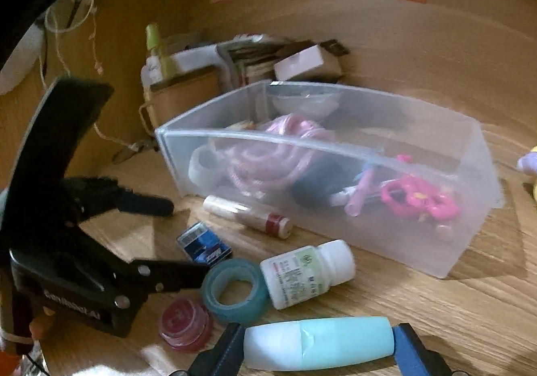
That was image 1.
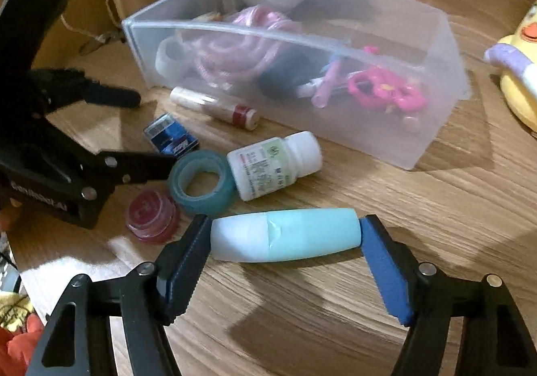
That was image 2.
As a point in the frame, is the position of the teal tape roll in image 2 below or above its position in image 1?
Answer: above
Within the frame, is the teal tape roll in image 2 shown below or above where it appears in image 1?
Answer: above
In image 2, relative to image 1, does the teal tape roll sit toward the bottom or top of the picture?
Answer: top
